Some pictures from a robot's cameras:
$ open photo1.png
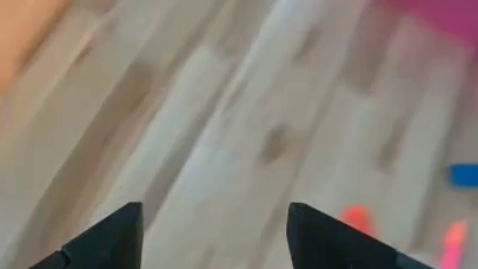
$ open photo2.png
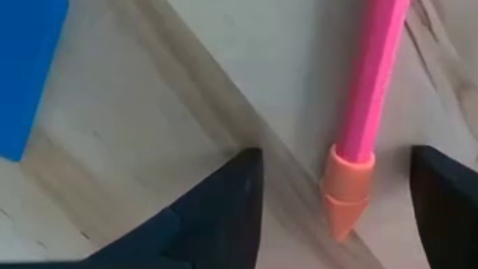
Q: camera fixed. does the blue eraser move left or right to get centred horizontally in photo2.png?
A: Right
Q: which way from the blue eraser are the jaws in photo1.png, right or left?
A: Left
